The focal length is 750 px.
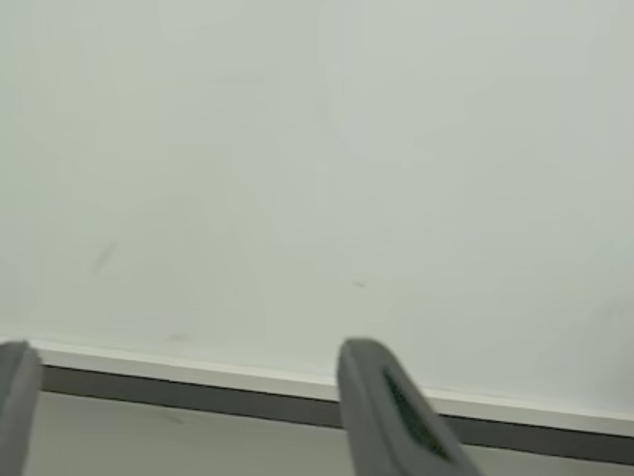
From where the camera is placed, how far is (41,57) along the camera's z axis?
69.2 cm

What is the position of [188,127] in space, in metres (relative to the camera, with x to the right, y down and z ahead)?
(-0.127, -0.109, 0.737)

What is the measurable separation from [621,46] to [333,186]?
283mm

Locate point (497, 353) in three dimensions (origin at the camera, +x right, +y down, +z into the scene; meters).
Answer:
(0.199, 0.132, 0.882)

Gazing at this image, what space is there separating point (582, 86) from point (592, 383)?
35.0cm

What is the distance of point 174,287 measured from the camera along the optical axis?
0.809 meters

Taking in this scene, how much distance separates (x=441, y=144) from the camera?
77.0 centimetres

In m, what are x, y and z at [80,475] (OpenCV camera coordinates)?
(-0.248, 0.251, 0.740)

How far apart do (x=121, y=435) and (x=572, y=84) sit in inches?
22.96

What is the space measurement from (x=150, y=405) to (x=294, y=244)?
0.269 meters

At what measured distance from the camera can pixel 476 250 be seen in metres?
0.824

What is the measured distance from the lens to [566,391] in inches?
35.94

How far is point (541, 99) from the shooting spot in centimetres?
76.1

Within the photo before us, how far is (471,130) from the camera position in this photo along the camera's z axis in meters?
0.767

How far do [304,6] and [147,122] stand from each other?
0.596 ft

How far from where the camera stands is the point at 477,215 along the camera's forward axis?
2.643ft

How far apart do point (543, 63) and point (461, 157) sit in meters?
0.109

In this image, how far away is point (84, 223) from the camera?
767 mm
